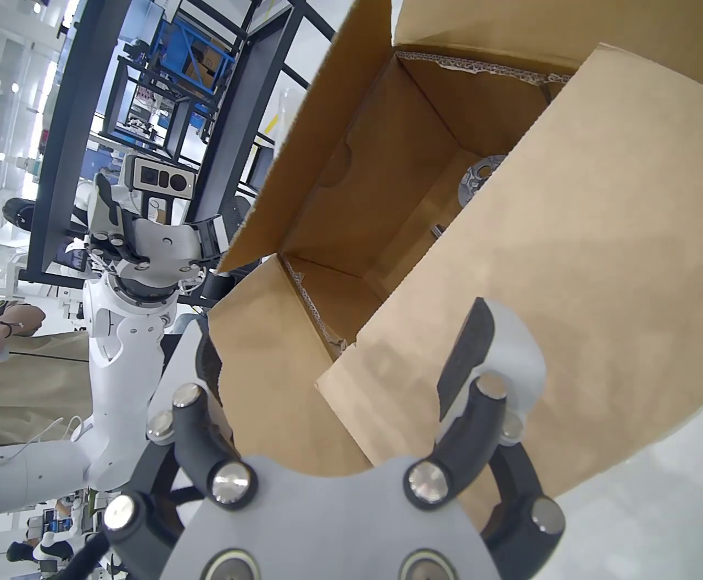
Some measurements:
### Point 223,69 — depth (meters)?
2.220

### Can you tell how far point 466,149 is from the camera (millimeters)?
318

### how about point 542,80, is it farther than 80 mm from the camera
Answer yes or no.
Yes.

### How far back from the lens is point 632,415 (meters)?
0.094

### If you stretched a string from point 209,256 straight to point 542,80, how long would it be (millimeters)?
296

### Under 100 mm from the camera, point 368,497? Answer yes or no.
Yes.

